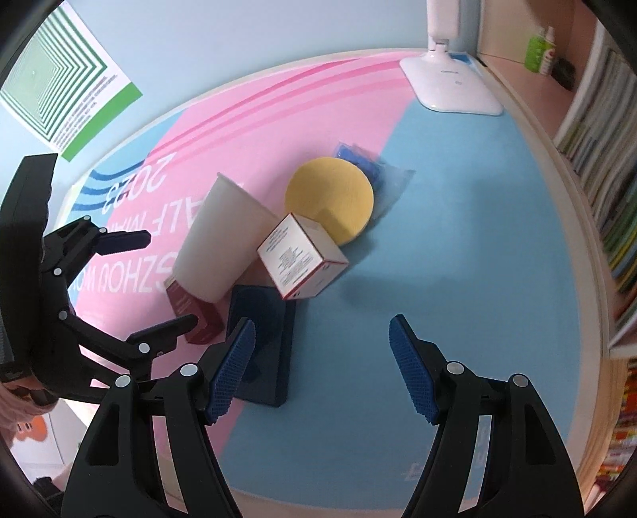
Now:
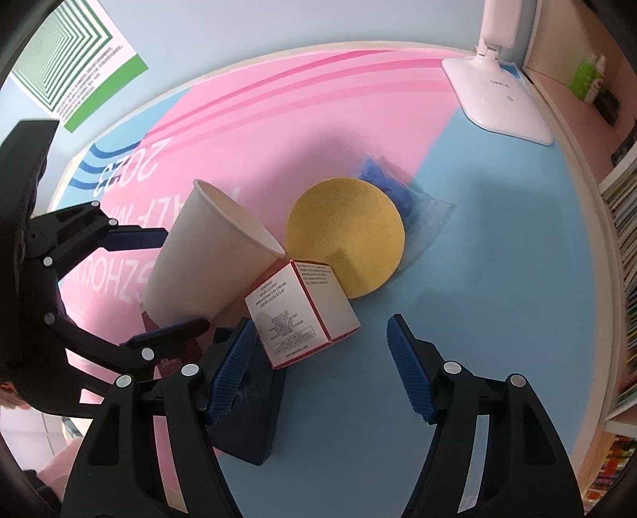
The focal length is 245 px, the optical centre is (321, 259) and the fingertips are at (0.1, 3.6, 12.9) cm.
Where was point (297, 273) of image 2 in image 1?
[296, 220]
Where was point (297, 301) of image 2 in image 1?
[298, 238]
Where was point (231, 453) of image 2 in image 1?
[250, 399]
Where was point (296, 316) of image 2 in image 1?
[297, 248]
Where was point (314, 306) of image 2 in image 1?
[310, 239]
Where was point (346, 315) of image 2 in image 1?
[335, 252]
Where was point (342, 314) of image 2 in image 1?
[332, 248]
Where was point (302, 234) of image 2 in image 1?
[296, 204]
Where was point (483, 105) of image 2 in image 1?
[435, 92]
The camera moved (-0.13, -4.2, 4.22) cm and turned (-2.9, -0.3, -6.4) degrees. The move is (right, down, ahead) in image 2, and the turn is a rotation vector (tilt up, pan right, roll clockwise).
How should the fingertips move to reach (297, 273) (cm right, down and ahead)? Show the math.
In image 1: (296, 220)
Lens distortion: small
With the camera's turn undone = (296, 220) rotated by (2.9, 0.3, 6.4) degrees = (302, 205)
Disparity in y = 205 - 273 = -68 px
Pixels from centre = 205 - 259 = -54 px
Depth = (focal length * move down - pixels from centre * move ahead) / disparity = (245 * (-4.2) - (-54) * 4.22) / (-68) = (-1029 - (-227.88)) / (-68) = -801.12 / (-68) = 11.8 cm
Right of the camera = (x - centre x) * depth / focal length = (297 - 321) * 11.8 / 245 = -1.2 cm
Down from the camera = (y - centre y) * depth / focal length = (273 - 259) * 11.8 / 245 = 0.7 cm
From the fingertips = (right, down, depth) - fingertips = (-1.2, 0.7, 11.8) - (0.1, 3.6, 12.9) = (-1.3, -2.9, -1.1) cm
Would closing now pinch that exact spot? no
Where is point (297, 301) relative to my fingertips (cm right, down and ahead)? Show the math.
In image 1: (298, 238)
Lens distortion: small
With the camera's turn undone = (298, 238) rotated by (2.9, 0.3, 6.4) degrees = (302, 223)
Disparity in y = 223 - 301 = -78 px
Pixels from centre = 223 - 259 = -36 px
Depth = (focal length * move down - pixels from centre * move ahead) / disparity = (245 * (-4.2) - (-36) * 4.22) / (-78) = (-1029 - (-151.92)) / (-78) = -877.08 / (-78) = 11.2 cm
Right of the camera = (x - centre x) * depth / focal length = (297 - 321) * 11.2 / 245 = -1.1 cm
Down from the camera = (y - centre y) * depth / focal length = (301 - 259) * 11.2 / 245 = 1.9 cm
From the fingertips = (right, down, depth) - fingertips = (-1.1, 1.9, 11.2) - (0.1, 3.6, 12.9) = (-1.2, -1.7, -1.7) cm
Would closing now pinch that exact spot? no
